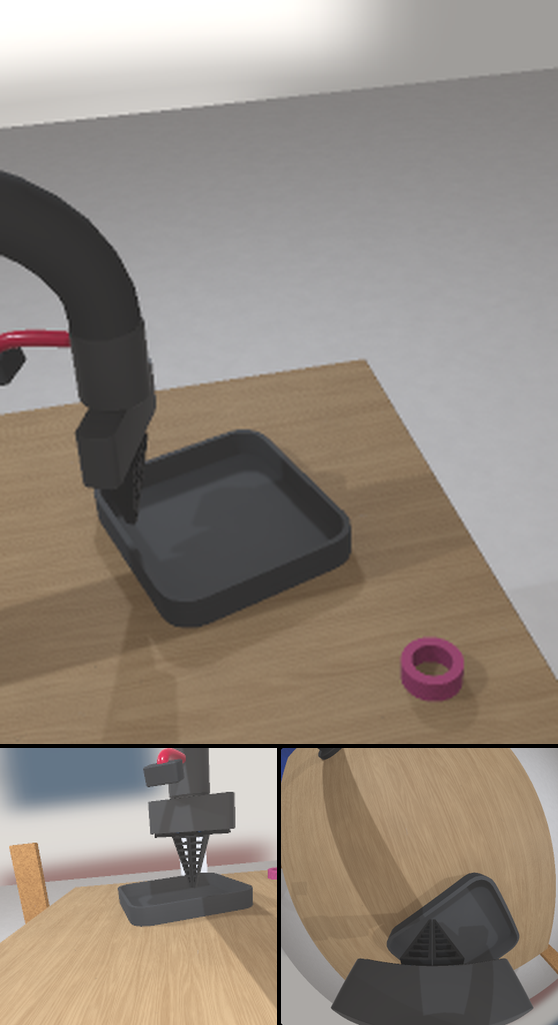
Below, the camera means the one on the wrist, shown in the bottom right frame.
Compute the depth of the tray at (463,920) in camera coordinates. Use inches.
Maybe 8.3 in.
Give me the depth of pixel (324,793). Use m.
It's 0.171 m away.
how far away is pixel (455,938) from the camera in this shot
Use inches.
It's roughly 8.8 in from the lens.
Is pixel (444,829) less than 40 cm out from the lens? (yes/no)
yes
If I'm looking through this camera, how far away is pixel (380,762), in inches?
About 6.0 in.
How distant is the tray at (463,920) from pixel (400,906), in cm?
~11.6 cm
